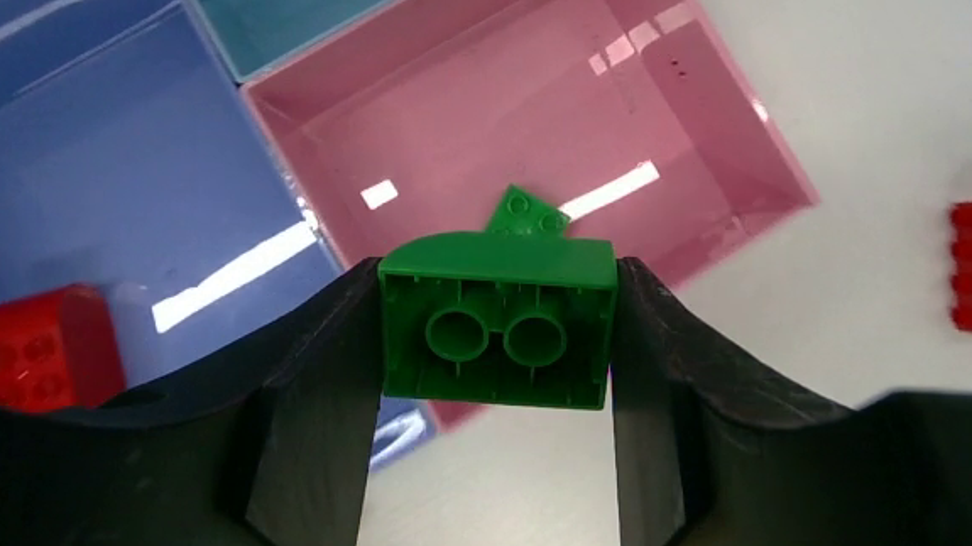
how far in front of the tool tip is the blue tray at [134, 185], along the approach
11.5 centimetres
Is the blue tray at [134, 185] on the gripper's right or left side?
Left
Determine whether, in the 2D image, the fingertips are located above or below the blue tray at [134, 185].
Below
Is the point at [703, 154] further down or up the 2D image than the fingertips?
Up
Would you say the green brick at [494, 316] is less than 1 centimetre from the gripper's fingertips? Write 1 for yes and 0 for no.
0
